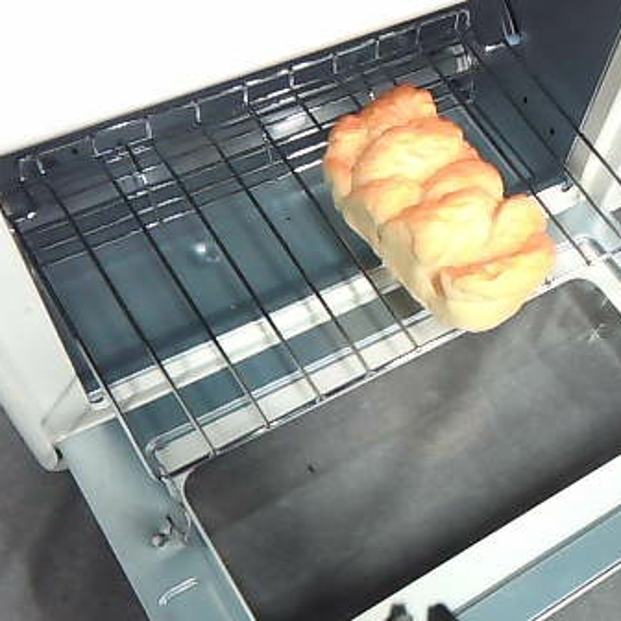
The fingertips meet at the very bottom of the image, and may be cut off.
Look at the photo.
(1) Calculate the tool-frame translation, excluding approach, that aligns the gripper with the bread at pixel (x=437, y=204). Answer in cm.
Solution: 0.6 right; 4.1 up
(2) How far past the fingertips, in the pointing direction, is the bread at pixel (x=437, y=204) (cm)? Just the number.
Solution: 21.3
